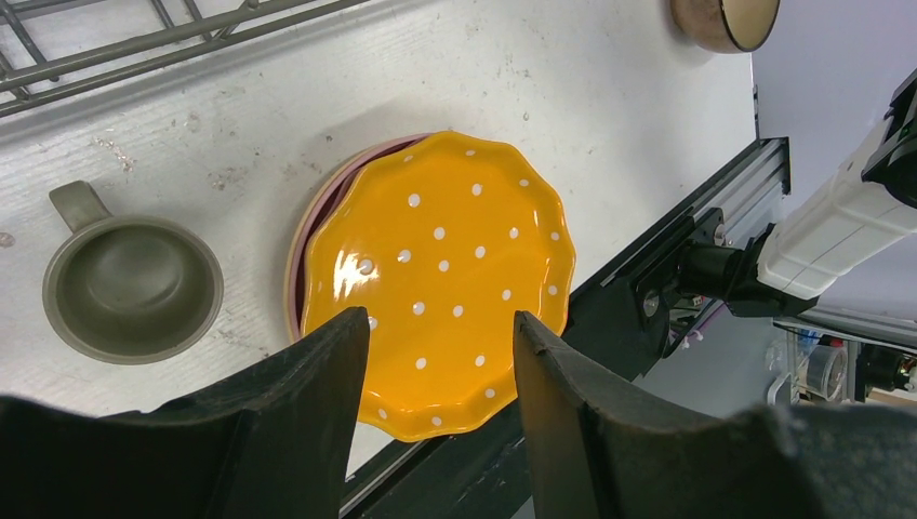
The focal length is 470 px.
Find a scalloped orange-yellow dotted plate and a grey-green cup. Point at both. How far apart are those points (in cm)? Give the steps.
Scalloped orange-yellow dotted plate: pixel (438, 271), depth ≈ 30.2 cm
Grey-green cup: pixel (133, 285), depth ≈ 24.0 cm
Offset in the image plane ≈ 15.6 cm
Depth offset = 30.2 − 24.0 = 6.2 cm
Straight-line distance = √(offset in the image plane² + depth offset²) = √(15.6² + 6.2²) = 16.8 cm
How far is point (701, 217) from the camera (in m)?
0.583
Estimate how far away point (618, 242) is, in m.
0.494
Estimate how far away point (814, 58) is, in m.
0.610
